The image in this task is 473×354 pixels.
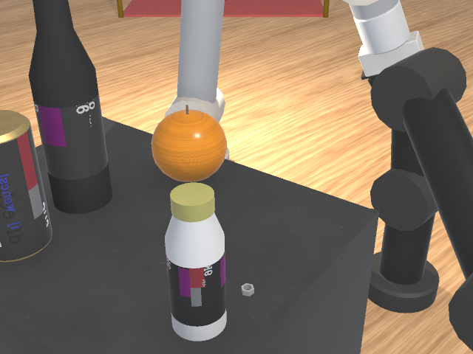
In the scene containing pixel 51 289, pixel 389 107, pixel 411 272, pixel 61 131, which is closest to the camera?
pixel 51 289

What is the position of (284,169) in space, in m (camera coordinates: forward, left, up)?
(1.154, -0.094, 0.014)

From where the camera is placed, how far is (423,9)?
84.85 inches

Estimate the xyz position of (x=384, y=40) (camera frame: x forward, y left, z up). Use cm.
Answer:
(92.5, -23.1, 21.4)

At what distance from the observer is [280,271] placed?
0.512m

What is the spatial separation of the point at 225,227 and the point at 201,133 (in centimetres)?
10.1

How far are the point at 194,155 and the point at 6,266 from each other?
0.205m

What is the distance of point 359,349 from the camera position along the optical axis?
68.4 cm

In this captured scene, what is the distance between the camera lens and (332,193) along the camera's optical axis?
1078 millimetres

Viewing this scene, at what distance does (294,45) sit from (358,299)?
130.9 cm

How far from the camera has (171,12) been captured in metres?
2.122

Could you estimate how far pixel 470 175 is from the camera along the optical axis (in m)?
0.588

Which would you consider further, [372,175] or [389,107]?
[372,175]

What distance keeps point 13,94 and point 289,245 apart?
1168 millimetres

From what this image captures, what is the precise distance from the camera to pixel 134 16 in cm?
210.9

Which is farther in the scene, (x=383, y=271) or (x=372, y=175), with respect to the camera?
(x=372, y=175)

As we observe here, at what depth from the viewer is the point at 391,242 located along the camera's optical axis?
78.8cm
